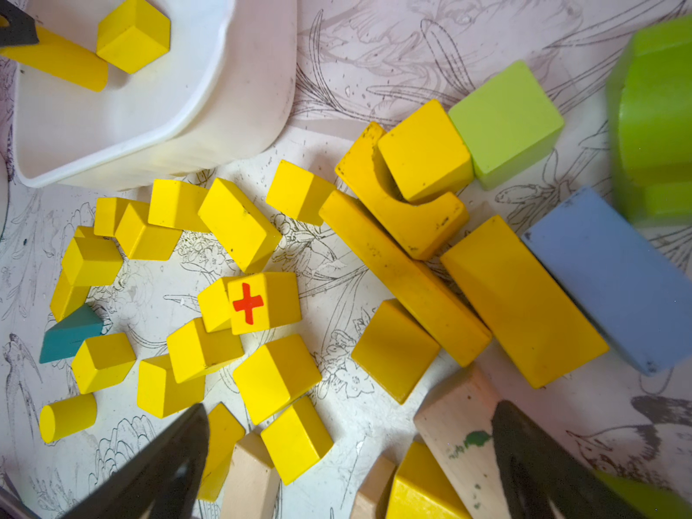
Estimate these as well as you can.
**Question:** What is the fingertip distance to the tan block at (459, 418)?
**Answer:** I estimate 45 mm.

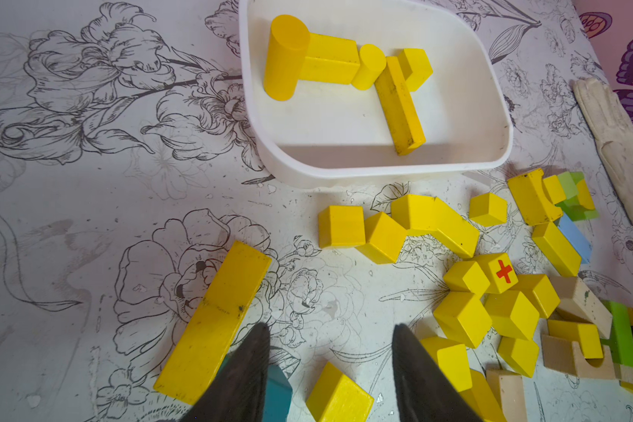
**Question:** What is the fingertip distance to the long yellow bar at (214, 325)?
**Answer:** I estimate 107 mm.

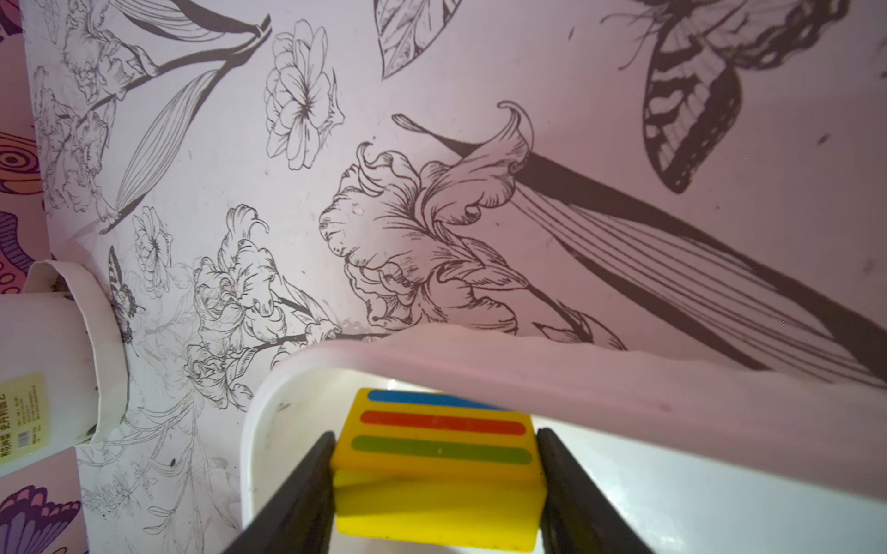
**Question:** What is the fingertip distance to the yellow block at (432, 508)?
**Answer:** I estimate 16 mm.

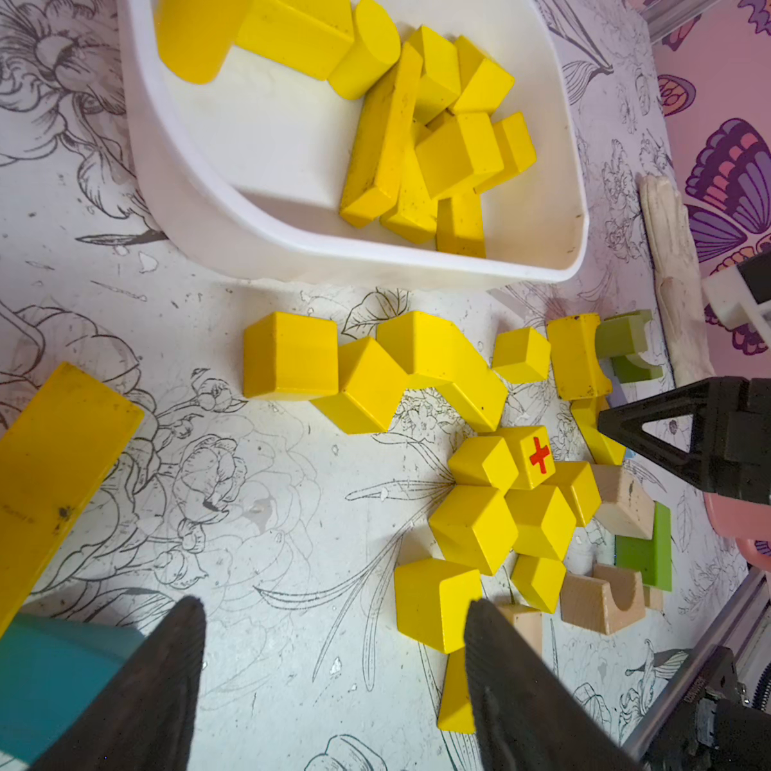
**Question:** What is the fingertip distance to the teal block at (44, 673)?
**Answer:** I estimate 93 mm.

